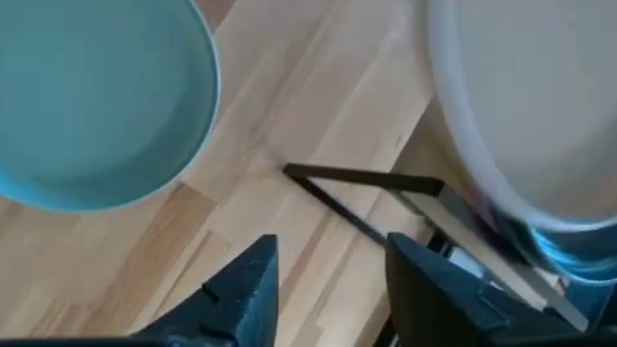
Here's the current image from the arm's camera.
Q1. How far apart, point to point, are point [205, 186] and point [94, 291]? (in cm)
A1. 11.4 centimetres

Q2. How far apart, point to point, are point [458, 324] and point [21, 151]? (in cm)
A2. 30.2 centimetres

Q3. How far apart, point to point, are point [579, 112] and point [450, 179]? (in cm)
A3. 7.8 centimetres

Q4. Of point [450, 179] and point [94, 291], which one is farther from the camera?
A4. point [94, 291]

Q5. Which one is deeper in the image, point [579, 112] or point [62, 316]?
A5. point [62, 316]

